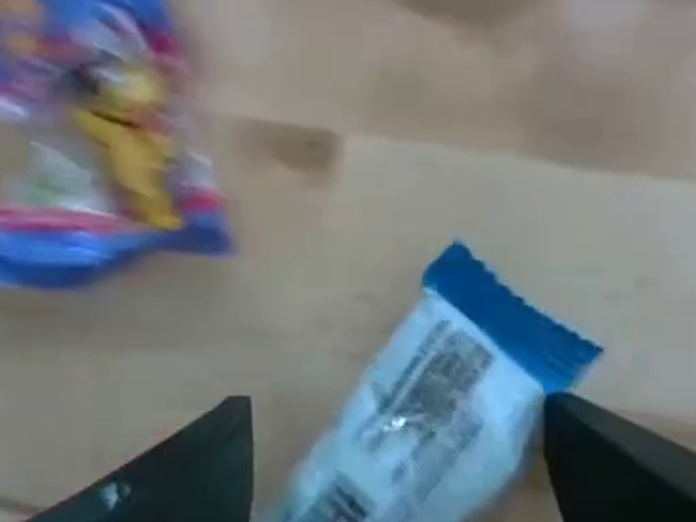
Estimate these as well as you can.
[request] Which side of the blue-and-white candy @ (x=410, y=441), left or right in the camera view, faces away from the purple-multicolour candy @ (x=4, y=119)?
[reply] right
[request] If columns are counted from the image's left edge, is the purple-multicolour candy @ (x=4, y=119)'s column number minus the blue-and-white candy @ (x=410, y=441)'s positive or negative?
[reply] negative
